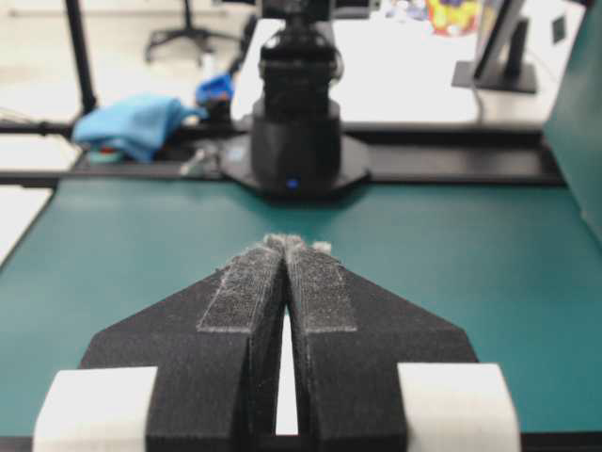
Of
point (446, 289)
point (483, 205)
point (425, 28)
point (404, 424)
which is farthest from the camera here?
point (425, 28)

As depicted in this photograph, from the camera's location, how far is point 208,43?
389.6 centimetres

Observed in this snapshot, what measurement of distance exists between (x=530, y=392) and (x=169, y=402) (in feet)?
1.600

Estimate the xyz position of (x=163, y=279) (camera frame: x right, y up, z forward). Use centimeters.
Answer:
(-13.6, -4.5, 62.2)

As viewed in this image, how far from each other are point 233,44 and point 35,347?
3.619 m

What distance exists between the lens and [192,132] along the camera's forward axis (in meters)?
0.903

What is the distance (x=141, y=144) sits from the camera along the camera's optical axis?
2.733 feet

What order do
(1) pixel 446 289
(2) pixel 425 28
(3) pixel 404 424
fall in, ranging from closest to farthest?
(3) pixel 404 424, (1) pixel 446 289, (2) pixel 425 28

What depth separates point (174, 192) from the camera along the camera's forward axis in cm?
78.4

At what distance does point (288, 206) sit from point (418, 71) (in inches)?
21.82

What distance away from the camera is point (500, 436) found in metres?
0.070

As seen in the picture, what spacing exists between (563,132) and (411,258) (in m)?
0.281

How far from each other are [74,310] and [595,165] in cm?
57.2

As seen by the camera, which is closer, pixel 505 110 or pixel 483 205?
pixel 483 205

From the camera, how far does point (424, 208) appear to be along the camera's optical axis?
0.769 meters

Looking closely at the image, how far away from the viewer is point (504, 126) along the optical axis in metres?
0.942

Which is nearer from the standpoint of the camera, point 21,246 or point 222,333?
point 222,333

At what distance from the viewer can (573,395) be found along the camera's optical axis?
50.1 centimetres

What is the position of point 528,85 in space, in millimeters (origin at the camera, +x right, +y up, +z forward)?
(423, 274, 1118)

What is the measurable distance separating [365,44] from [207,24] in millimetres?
3132

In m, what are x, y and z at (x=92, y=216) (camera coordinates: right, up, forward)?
(-0.243, 0.023, 0.725)

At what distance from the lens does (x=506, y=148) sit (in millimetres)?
912
